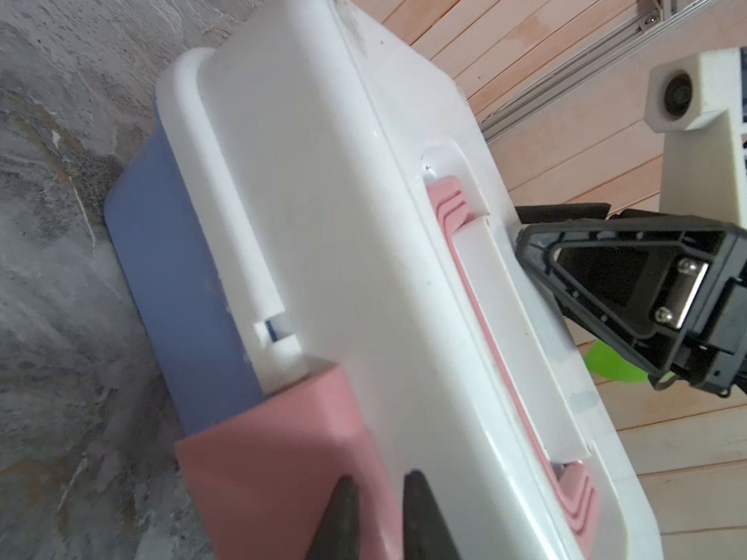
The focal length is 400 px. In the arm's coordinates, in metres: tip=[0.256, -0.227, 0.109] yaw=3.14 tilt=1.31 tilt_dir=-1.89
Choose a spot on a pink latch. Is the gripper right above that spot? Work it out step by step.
Pink latch: at (576, 489)
Spot straight below the gripper: (162, 545)
Gap right in the picture ≈ 0.080 m
Gap up in the picture ≈ 0.011 m
Picture right, in the arm's axes = (cos(yaw), sin(yaw)) = (cos(3.14), sin(3.14)) = (-1.000, 0.002)
Picture up, in the arm's axes = (-sin(yaw), cos(yaw)) = (-0.002, -1.000)
Move = gap right × picture right + gap up × picture up = 0.080 × (-1.000, 0.002) + 0.011 × (-0.002, -1.000) = (-0.080, -0.011) m
Goal = tip + move = (0.256, -0.227) + (-0.080, -0.011) = (0.176, -0.238) m
Length of the move = √((-0.080)² + (-0.011)²) = 0.081 m
Lined up (within 0.02 m)? 0.081 ≥ 0.02, so no
